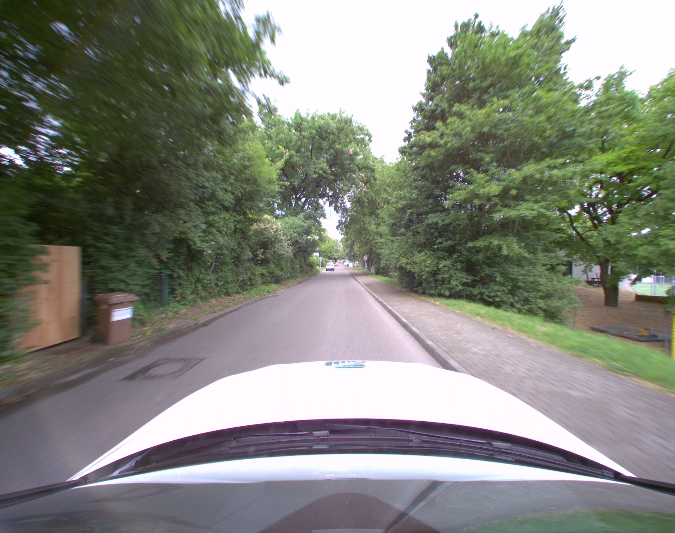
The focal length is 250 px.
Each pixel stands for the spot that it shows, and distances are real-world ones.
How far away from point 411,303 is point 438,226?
3439mm

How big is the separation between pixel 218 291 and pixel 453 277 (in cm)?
942

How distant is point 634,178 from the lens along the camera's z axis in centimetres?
1192

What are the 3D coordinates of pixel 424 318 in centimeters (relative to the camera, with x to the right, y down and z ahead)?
(221, 142, 683)

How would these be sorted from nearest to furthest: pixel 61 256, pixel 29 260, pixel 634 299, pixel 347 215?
pixel 29 260 < pixel 61 256 < pixel 634 299 < pixel 347 215

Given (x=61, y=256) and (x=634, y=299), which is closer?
(x=61, y=256)

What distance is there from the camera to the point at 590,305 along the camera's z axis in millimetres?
17875

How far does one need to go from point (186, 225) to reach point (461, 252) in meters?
9.48

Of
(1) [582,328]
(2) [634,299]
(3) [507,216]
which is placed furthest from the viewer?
(2) [634,299]

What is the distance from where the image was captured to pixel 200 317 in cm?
712

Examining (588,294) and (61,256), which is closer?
(61,256)

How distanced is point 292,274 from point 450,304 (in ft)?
44.7

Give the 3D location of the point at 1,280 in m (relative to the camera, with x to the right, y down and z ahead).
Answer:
(-4.62, 0.21, 3.43)

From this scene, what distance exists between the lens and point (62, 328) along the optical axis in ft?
15.0

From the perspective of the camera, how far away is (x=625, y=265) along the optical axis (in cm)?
1028

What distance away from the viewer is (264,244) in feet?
51.5

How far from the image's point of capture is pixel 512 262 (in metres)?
10.3

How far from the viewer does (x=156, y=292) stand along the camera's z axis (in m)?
7.17

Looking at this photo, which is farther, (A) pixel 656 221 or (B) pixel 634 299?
(B) pixel 634 299

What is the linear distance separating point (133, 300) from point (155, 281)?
257cm

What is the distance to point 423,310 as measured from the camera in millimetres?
8097

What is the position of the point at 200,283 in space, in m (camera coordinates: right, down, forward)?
(-4.85, 0.64, 8.63)

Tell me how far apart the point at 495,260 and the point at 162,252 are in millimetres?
11756
